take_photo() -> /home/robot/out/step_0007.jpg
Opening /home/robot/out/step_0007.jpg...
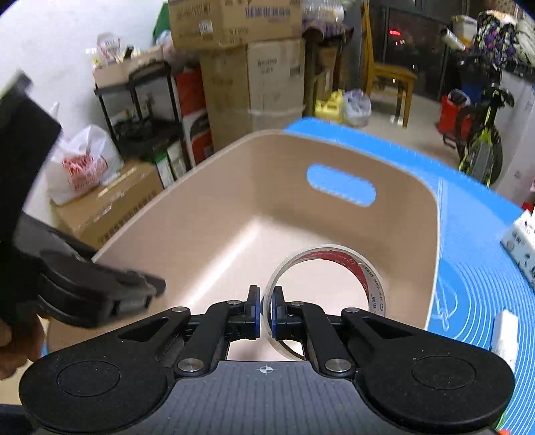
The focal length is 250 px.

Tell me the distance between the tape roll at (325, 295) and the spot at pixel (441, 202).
28.1 cm.
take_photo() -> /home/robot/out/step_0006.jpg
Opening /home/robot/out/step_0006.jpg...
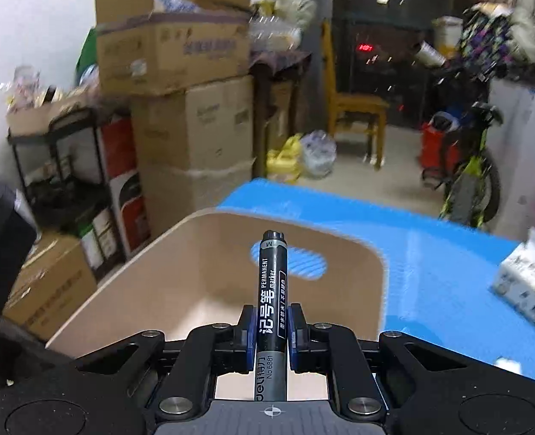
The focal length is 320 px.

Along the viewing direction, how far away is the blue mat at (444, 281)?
40.3 cm.
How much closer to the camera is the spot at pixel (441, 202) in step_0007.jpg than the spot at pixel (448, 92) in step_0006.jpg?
75.3 cm.
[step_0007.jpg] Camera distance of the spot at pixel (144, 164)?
87.5 cm.
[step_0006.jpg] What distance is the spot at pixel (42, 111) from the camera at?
69.4 cm.
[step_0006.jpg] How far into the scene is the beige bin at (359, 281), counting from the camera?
28.7 cm.
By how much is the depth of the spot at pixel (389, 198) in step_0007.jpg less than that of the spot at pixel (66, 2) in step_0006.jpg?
65.8 cm.
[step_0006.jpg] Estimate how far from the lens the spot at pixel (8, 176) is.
86.3 cm.
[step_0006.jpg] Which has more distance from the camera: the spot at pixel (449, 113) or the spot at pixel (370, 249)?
The spot at pixel (449, 113).
